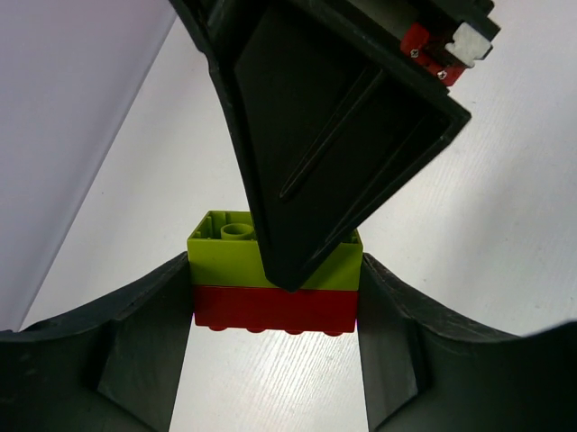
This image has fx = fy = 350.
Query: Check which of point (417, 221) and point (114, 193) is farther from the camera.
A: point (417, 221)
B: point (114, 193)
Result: B
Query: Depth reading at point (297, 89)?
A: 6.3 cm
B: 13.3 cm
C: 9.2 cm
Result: C
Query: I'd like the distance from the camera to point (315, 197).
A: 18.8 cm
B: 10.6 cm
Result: B
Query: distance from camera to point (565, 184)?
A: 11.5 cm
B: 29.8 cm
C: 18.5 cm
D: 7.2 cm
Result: B
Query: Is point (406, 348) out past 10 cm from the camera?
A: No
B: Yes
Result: A
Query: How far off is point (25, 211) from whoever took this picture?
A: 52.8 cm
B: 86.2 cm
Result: A
